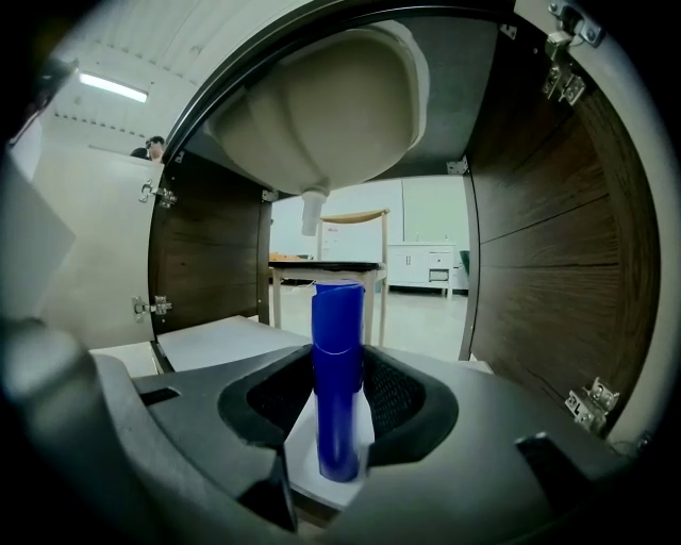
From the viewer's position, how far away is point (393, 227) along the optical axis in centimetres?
277.9

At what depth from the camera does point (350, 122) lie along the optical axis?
7.94 inches

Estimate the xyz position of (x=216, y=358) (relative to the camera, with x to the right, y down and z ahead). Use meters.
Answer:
(-0.252, 0.179, 0.249)

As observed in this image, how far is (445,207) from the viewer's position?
7.844 feet

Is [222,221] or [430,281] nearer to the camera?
[222,221]

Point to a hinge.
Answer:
[586, 402]

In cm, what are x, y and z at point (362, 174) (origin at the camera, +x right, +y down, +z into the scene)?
(4.6, -20.9, 31.7)

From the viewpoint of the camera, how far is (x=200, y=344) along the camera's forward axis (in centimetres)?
27.8

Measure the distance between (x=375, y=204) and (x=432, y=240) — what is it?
1.244 metres

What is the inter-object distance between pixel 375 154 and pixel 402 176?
223mm

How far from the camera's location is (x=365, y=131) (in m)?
0.218

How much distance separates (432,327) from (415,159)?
1242 millimetres

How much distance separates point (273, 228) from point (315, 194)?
13.459ft

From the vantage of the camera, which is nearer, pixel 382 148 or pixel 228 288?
pixel 382 148

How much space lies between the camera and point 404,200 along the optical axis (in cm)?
267.9

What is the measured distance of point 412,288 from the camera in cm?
250.3

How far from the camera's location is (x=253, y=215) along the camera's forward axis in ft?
1.826

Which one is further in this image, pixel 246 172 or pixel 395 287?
pixel 395 287

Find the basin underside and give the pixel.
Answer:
(318, 108)

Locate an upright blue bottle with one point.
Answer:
[338,366]

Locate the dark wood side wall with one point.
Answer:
(536,266)
